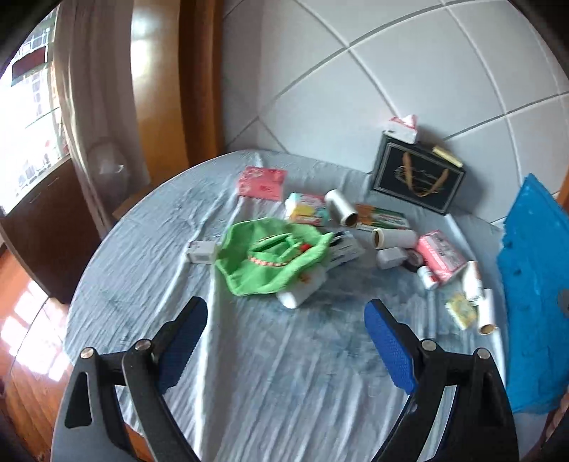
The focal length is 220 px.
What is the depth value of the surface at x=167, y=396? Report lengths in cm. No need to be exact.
21
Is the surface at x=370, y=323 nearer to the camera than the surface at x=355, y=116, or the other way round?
surface at x=370, y=323
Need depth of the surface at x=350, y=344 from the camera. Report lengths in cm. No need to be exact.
30
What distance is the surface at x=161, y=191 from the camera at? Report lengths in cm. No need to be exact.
56
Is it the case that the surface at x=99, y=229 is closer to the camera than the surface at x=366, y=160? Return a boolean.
false
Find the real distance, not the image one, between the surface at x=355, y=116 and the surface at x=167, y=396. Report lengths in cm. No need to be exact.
83
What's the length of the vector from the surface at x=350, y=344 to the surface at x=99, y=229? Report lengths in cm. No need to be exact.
152
